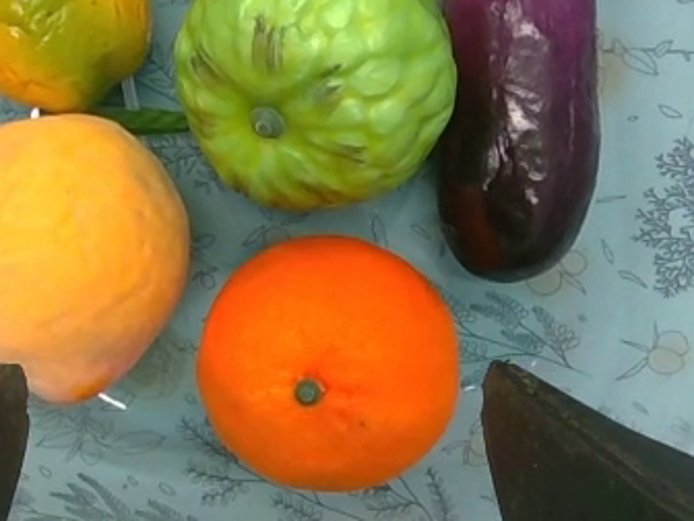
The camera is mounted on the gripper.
Distance of the spot at pixel (213,137) from the lens, in centimetres? Roughly is fine. 21 centimetres.
How far off is the spot at pixel (124,5) from whoever took this picture, in centimetres? Roughly is fine. 22 centimetres.
How far are the spot at pixel (56,3) and the spot at pixel (213,137) from each other, in centimetres? Roughly is fine. 6 centimetres.
10 centimetres — is the spot at pixel (56,3) closer than that to the camera? (yes/no) No.
Let me know whether the spot at pixel (180,249) is farther from the camera than 11 centimetres. (yes/no) Yes.
If I'm looking through this camera, how far away is the spot at pixel (554,67), in centimetres? Roughly is fine. 22 centimetres.
